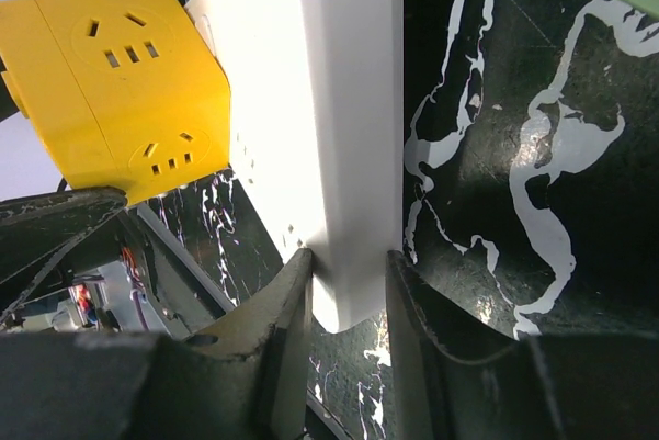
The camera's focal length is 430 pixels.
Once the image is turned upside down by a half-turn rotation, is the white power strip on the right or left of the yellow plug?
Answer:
left
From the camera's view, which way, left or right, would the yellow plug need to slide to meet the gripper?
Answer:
right
